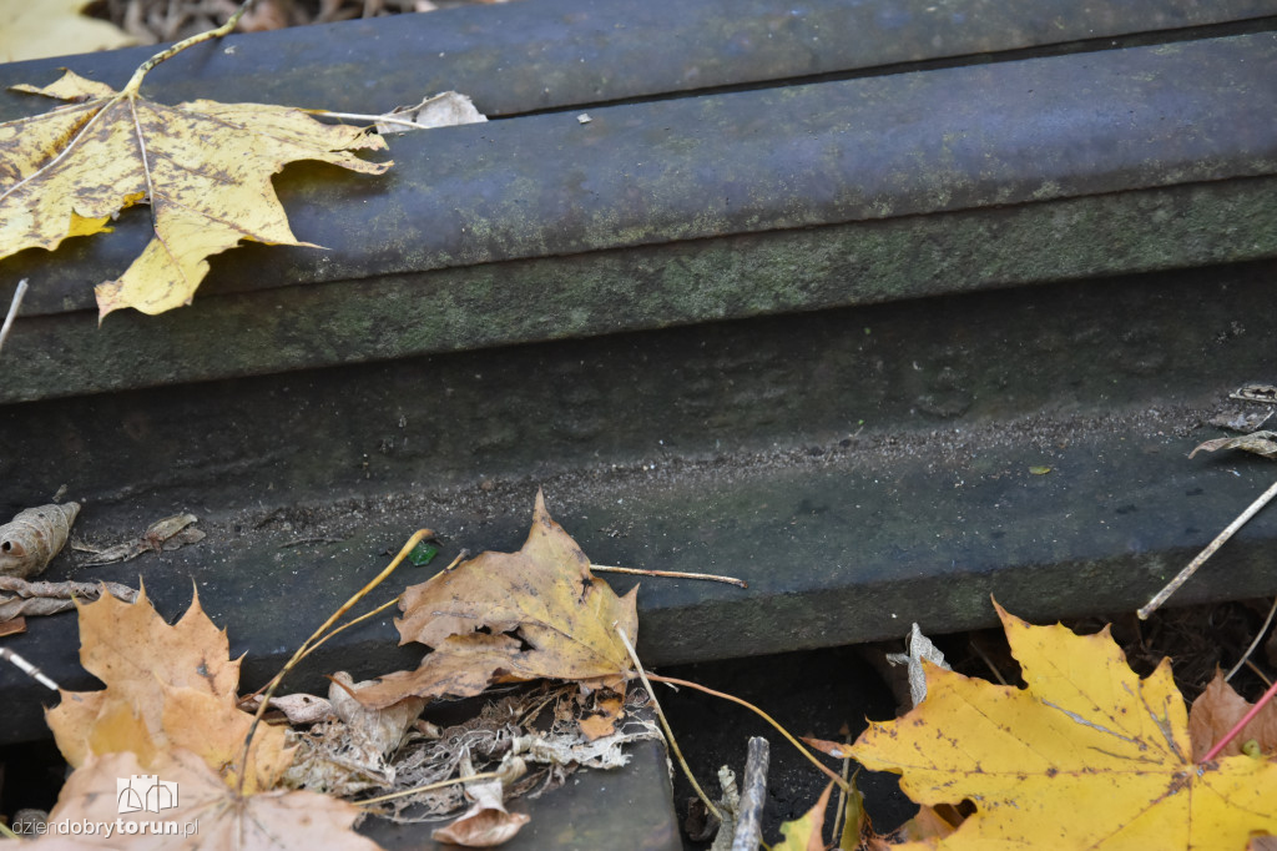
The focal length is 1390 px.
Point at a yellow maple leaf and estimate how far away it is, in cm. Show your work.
Position in the image: (509, 610)
Edges: (361, 690), (636, 590)
Apparent size = √((636 − 361)² + (690 − 590)²) = 293 px
Actual size ≈ 8.7 cm
Distance from the camera = focal length × actual size ÷ apparent size = 1390 × 8.7 ÷ 293 = 41.3 cm
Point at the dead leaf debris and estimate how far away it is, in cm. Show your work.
Position in the image: (149, 540)
Edges: (84, 563), (201, 530)
Apparent size = √((201 − 84)² + (563 − 530)²) = 122 px
Actual size ≈ 4.0 cm
Distance from the camera = focal length × actual size ÷ apparent size = 1390 × 4.0 ÷ 122 = 45.6 cm
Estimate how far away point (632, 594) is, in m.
0.42
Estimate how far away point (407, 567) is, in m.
0.44
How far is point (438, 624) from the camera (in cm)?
41.6
